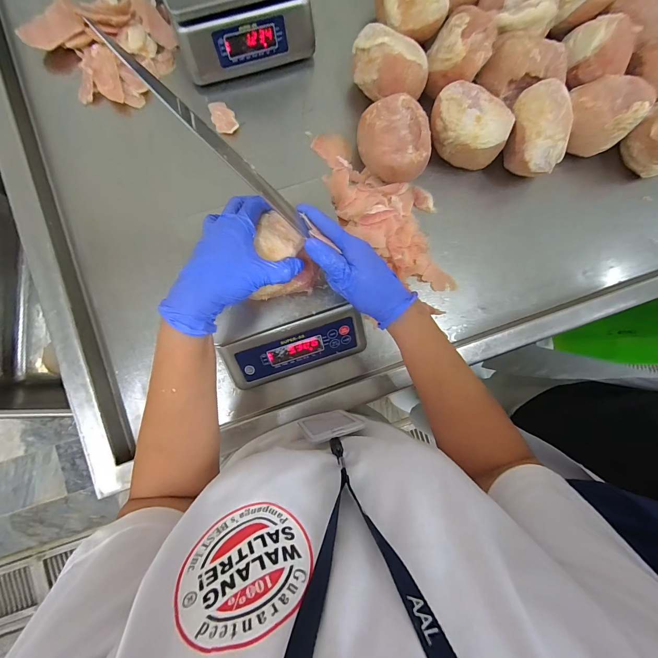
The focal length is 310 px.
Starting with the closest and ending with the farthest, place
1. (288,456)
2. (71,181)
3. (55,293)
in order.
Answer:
(288,456), (55,293), (71,181)

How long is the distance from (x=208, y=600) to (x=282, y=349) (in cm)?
32.6

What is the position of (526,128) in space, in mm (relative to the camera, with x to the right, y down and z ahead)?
(334, -339, 529)

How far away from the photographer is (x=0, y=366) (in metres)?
1.026

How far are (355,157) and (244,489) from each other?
57.0 cm

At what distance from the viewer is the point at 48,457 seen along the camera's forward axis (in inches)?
49.40

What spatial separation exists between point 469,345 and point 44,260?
2.208 ft

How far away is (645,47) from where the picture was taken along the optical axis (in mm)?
588

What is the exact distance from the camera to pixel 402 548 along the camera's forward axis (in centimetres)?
19.2

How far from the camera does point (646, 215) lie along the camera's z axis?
63.8cm

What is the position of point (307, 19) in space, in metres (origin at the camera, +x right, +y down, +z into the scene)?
(-0.037, -0.534, 0.541)

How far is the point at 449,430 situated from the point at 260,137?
0.579m

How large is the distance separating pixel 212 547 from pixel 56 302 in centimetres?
46.1

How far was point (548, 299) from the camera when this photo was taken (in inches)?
22.81

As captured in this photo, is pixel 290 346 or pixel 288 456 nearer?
pixel 288 456

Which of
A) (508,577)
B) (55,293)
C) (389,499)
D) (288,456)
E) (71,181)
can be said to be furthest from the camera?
(71,181)

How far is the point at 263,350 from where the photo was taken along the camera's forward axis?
1.543 feet

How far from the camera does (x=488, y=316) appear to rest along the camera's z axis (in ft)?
1.837

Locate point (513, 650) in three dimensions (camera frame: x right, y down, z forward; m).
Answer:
(0.085, 0.149, 0.145)

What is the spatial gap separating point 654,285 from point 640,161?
25.3 cm

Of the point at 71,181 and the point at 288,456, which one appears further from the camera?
the point at 71,181

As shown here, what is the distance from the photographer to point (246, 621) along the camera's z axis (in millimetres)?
162

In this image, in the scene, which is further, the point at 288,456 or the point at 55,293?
the point at 55,293
